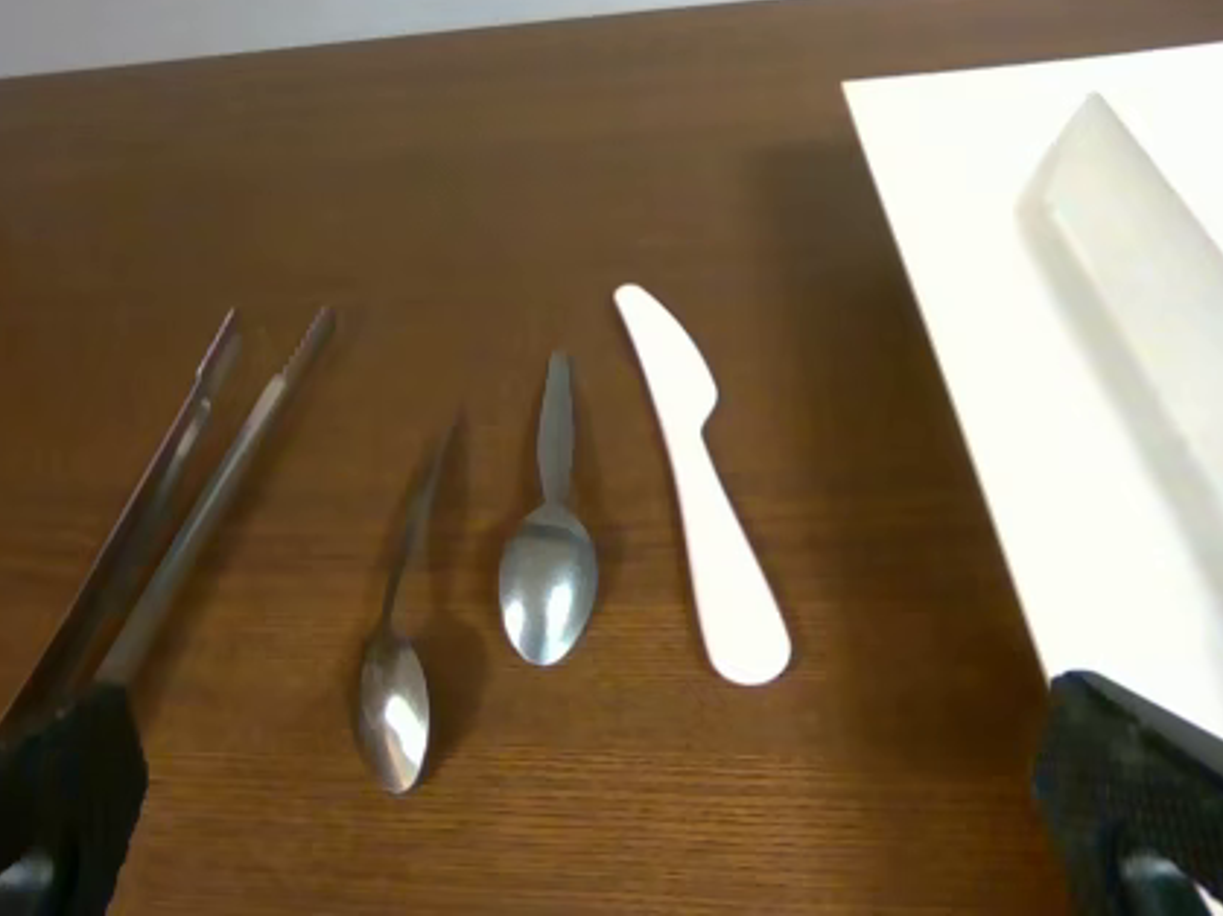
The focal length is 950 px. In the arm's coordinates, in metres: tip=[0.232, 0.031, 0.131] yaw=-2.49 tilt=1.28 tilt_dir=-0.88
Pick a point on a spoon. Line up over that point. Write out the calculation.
Spoon: at (550, 564)
Spot straight below the gripper: below the image
Gap right in the image ≈ -0.028 m
Gap up in the image ≈ 0.118 m
Image right, in the arm's axes = (cos(yaw), sin(yaw)) = (cos(-2.49), sin(-2.49)) = (-0.795, -0.606)
Image up, in the arm's axes = (-sin(yaw), cos(yaw)) = (0.606, -0.795)
Move = gap right * image right + gap up * image up = -0.028 * (-0.795, -0.606) + 0.118 * (0.606, -0.795) = (0.094, -0.077) m
New position = tip + move = (0.232, 0.031) + (0.094, -0.077) = (0.326, -0.046) m
Distance to move = sqrt(0.094^2 + (-0.077)^2) = 0.122 m
Lined up already (within 0.02 m)? 0.122 >= 0.02, so no
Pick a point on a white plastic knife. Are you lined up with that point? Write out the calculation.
White plastic knife: at (739, 614)
Spot straight below the gripper: below the image
Gap right in the image ≈ 0.024 m
Gap up in the image ≈ 0.105 m
Image right, in the arm's axes = (cos(yaw), sin(yaw)) = (cos(-2.49), sin(-2.49)) = (-0.795, -0.606)
Image up, in the arm's axes = (-sin(yaw), cos(yaw)) = (0.606, -0.795)
Move = gap right * image right + gap up * image up = 0.024 * (-0.795, -0.606) + 0.105 * (0.606, -0.795) = (0.045, -0.098) m
New position = tip + move = (0.232, 0.031) + (0.045, -0.098) = (0.277, -0.067) m
Distance to move = sqrt(0.045^2 + (-0.098)^2) = 0.108 m
Lined up (within 0.02 m)? 0.108 >= 0.02, so no
